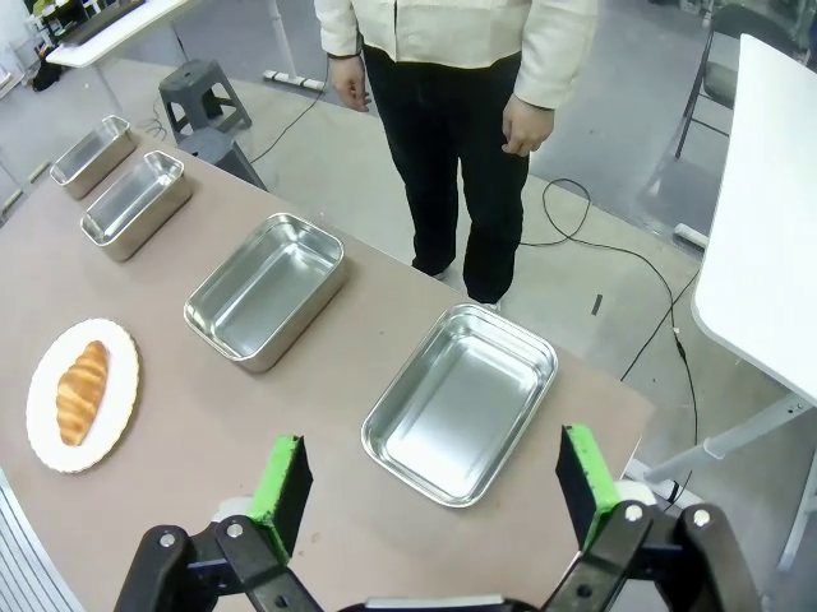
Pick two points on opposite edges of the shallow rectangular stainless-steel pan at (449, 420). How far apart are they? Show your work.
Physical size: about 18.8 cm
Edge pixels: (407, 482), (513, 324)
Size in the image = sqrt((513 - 407)^2 + (482 - 324)^2) = 190 px
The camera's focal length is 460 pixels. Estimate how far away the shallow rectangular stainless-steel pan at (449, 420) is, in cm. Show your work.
Depth = focal length * physical size / size in the image = 460 * 18.8 / 190 = 45.5 cm
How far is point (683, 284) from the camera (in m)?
1.517
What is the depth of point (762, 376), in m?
1.297
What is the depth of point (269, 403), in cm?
49.1
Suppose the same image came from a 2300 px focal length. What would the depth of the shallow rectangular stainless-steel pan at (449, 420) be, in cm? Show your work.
Depth = focal length * physical size / size in the image = 2300 * 18.8 / 190 = 227.6 cm
